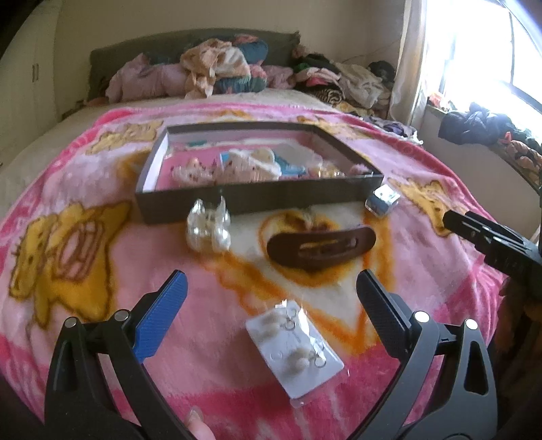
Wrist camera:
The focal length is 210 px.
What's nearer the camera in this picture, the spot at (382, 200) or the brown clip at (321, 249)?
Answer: the brown clip
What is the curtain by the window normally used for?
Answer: A curtain is normally used to block light and give privacy at a window.
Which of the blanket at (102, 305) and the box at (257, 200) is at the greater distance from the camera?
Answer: The box is more distant.
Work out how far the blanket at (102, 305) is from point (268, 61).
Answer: ~2.091 m
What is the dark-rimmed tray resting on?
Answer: The tray is resting on a bed with a pink, white and yellow patterned cover.
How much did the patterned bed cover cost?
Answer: I can't tell what the bed cover cost from the photo.
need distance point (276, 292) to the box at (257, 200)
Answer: 0.095 m or so.
